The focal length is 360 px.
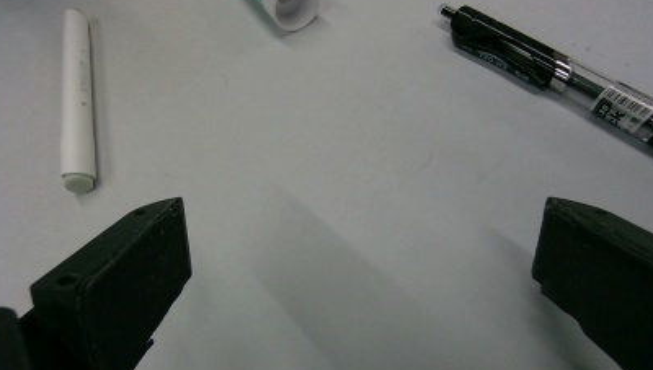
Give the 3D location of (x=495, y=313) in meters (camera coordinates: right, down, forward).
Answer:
(0.047, 0.036, 0.099)

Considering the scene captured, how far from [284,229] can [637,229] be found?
0.10 meters

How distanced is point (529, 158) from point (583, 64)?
0.140 feet

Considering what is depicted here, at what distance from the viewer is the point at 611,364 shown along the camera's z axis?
0.09 m

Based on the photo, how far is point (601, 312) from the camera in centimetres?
6.9

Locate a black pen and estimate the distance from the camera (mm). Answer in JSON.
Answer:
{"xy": [555, 72], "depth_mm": 128}

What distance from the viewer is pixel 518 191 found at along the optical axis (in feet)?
0.38

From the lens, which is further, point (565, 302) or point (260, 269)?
point (260, 269)

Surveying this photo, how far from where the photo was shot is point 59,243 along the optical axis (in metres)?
0.14

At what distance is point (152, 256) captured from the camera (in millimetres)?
70

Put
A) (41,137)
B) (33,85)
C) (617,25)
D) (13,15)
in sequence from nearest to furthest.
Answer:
(617,25) → (41,137) → (33,85) → (13,15)

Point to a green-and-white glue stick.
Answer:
(288, 4)

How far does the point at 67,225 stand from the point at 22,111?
0.10 m

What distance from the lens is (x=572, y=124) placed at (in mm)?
125

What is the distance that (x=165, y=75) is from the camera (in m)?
0.18

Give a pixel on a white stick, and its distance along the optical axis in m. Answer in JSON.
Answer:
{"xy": [79, 98], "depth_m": 0.173}

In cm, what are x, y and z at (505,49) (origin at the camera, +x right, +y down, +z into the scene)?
(7.1, -5.4, 13.9)

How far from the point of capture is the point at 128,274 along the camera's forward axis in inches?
2.48

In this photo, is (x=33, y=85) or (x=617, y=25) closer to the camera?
(x=617, y=25)

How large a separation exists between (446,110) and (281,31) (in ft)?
0.32
